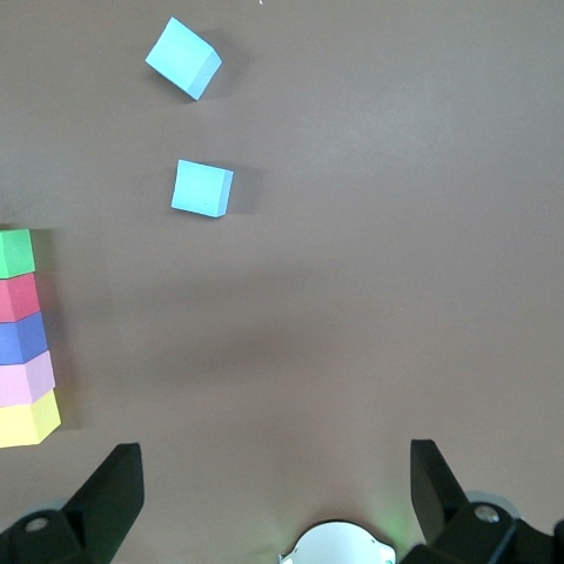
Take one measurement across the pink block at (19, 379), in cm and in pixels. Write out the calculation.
Physical span ~ 5.7 cm
Opposite edges: (16, 365), (26, 403)
Apparent span = sqrt((26 - 16)**2 + (403 - 365)**2) = 39 px
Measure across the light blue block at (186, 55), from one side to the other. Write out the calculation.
Physical span ~ 6.1 cm
Opposite edges: (169, 79), (200, 37)
Apparent span = sqrt((200 - 169)**2 + (79 - 37)**2) = 52 px
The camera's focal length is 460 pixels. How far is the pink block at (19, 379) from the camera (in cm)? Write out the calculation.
Depth = focal length * physical span / apparent span = 460 * 5.7 / 39 = 67.2 cm
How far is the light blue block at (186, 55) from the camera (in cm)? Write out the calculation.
Depth = focal length * physical span / apparent span = 460 * 6.1 / 52 = 54.0 cm
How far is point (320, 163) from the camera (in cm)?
62.3
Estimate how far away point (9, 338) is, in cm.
61.4
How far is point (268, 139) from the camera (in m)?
0.617
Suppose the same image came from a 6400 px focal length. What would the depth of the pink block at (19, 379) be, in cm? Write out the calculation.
Depth = focal length * physical span / apparent span = 6400 * 5.7 / 39 = 935.4 cm
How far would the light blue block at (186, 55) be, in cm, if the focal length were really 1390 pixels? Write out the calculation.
Depth = focal length * physical span / apparent span = 1390 * 6.1 / 52 = 163.1 cm
